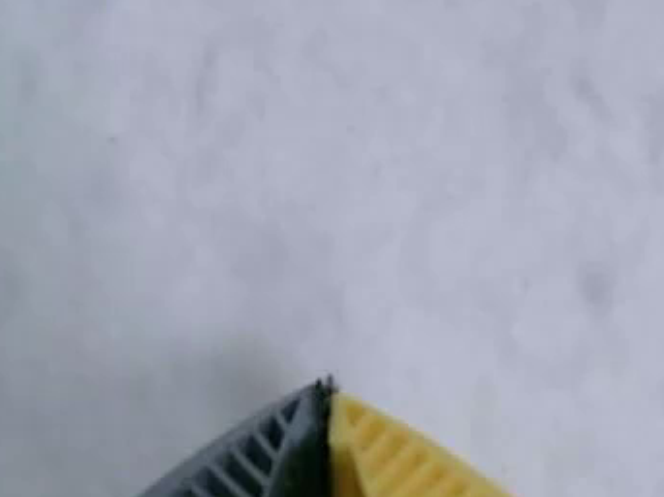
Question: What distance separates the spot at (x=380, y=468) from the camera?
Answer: Roughly 0.108 m.

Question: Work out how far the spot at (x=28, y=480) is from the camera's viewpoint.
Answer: Roughly 0.138 m.

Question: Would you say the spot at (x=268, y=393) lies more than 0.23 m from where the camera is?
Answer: No.

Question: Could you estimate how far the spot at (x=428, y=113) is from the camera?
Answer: Roughly 0.134 m.

